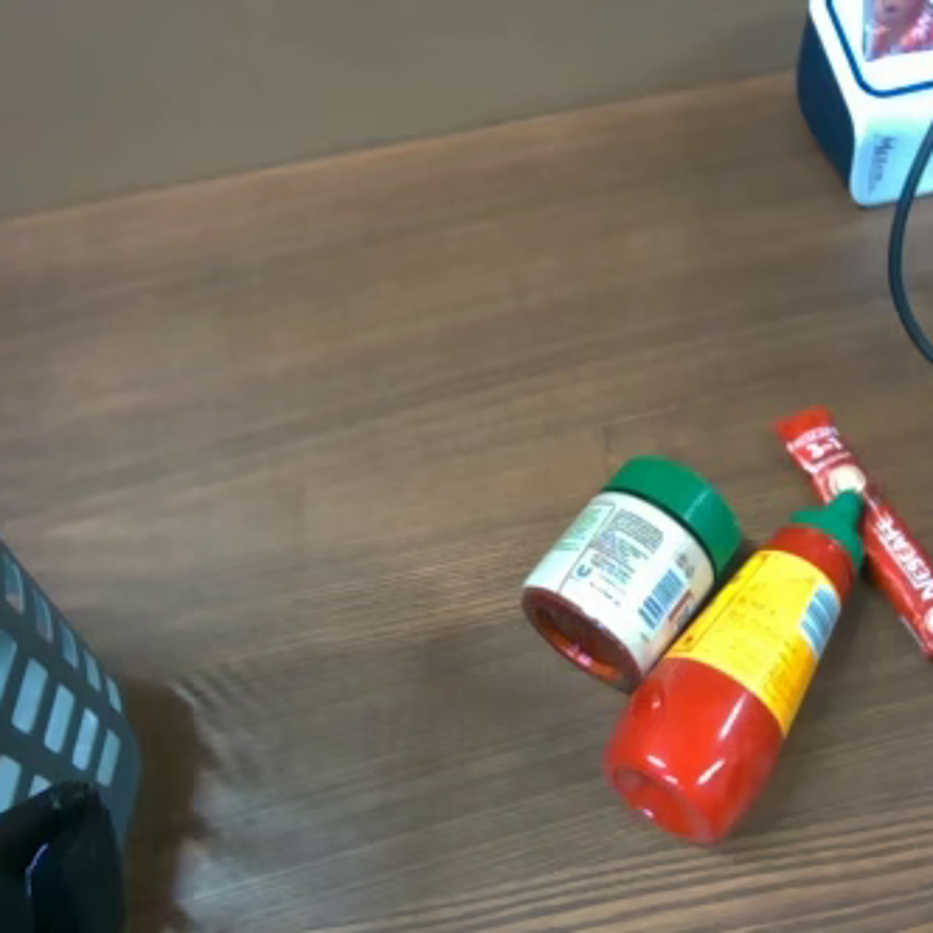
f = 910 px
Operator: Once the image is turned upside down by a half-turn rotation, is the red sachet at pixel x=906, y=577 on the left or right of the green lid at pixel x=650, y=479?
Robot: left
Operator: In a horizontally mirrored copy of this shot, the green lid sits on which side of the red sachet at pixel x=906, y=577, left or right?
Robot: right
